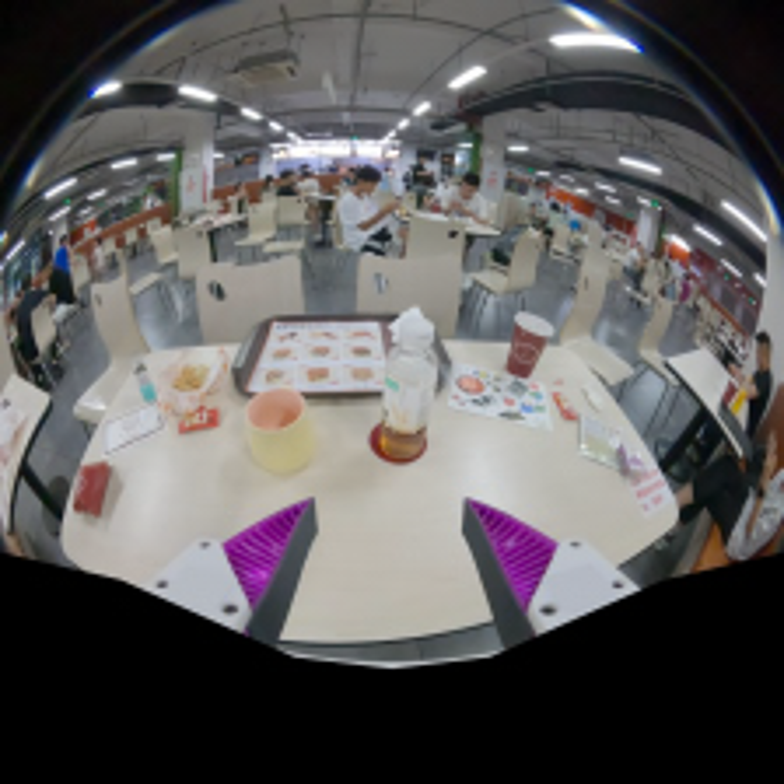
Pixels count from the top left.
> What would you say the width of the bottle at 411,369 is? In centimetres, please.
Around 6 centimetres across.
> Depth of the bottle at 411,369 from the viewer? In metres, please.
About 0.35 metres from the camera.
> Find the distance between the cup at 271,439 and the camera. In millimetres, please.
Approximately 365 millimetres.
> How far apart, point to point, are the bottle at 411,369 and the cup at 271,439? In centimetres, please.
Just about 20 centimetres.
